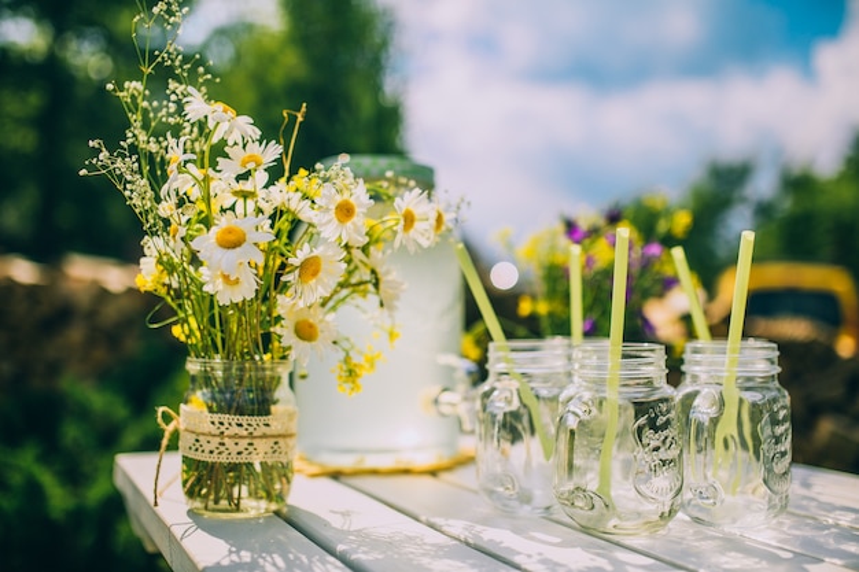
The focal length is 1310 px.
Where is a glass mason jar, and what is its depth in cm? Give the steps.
Position in the image: (734, 434)
Edge pixels: (726, 342), (738, 526)
Size in the image = sqrt((738 - 726)^2 + (526 - 342)^2) = 184 px
True size ≈ 13.3 cm
Depth = focal length * true size / size in the image = 1310 * 13.3 / 184 = 94.7 cm
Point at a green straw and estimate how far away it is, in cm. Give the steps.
Position in the image: (614, 365)
Edge pixels: (605, 499), (625, 228)
Size in the image = sqrt((625 - 605)^2 + (499 - 228)^2) = 272 px
True size ≈ 19.0 cm
Depth = focal length * true size / size in the image = 1310 * 19.0 / 272 = 91.5 cm
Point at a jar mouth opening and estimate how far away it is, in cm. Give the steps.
Position in the image: (721, 355)
Edge pixels: (684, 357), (777, 357)
Size in the image = 777 - 684 = 93 px
True size ≈ 6.8 cm
Depth = focal length * true size / size in the image = 1310 * 6.8 / 93 = 95.8 cm
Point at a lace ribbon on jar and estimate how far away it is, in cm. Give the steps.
Position in the image: (228, 436)
Edge pixels: (162, 438), (295, 434)
Size in the image = sqrt((295 - 162)^2 + (438 - 434)^2) = 133 px
True size ≈ 9.8 cm
Depth = focal length * true size / size in the image = 1310 * 9.8 / 133 = 96.5 cm
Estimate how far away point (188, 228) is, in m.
0.965
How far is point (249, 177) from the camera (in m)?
0.981
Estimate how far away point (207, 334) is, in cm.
98.3
